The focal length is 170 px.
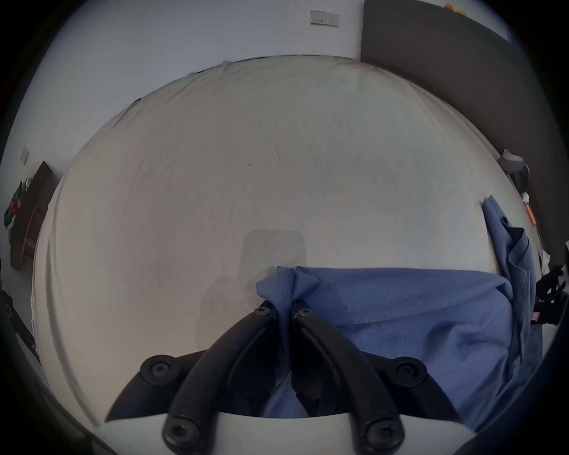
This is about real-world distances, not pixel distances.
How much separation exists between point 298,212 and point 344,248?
4.5 cm

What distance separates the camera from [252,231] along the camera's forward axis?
0.125 m

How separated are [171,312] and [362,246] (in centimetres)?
15.2

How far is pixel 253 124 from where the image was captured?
195 millimetres

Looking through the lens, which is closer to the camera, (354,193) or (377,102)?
(354,193)

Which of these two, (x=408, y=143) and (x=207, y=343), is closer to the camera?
(x=207, y=343)

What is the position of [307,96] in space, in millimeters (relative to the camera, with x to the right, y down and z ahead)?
(41, -235, 238)

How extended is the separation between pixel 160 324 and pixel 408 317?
18.8cm

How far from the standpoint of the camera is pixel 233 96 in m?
0.258

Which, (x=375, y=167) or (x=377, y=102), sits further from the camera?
(x=377, y=102)

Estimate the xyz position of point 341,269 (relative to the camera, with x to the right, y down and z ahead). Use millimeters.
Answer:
(40, 28, 110)

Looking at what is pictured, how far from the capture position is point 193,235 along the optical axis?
0.412 feet

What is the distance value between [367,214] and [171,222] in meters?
0.172

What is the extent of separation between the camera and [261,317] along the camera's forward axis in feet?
0.268

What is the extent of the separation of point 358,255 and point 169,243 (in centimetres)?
15.2

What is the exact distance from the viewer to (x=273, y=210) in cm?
13.2

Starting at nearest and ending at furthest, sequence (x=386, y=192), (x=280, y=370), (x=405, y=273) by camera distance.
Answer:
(x=280, y=370) → (x=405, y=273) → (x=386, y=192)

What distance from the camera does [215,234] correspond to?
0.125 meters

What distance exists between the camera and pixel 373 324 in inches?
3.68

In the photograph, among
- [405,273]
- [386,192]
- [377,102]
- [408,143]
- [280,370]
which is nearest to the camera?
[280,370]

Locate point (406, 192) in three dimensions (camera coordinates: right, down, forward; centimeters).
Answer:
(12.0, -3.6, 13.7)

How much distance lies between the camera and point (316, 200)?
0.135 metres

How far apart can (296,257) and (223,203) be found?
3.02 inches
